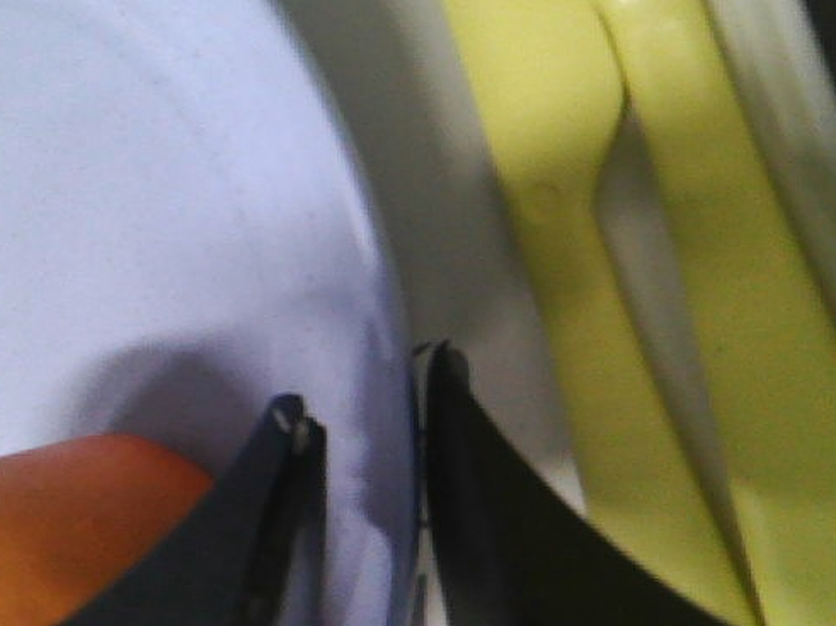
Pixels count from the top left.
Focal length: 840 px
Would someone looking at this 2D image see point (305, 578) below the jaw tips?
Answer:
Yep
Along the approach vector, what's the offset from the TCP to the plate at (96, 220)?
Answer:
6.0 cm
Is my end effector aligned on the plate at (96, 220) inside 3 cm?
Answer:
Nope
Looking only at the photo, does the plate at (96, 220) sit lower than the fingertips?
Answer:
Nope
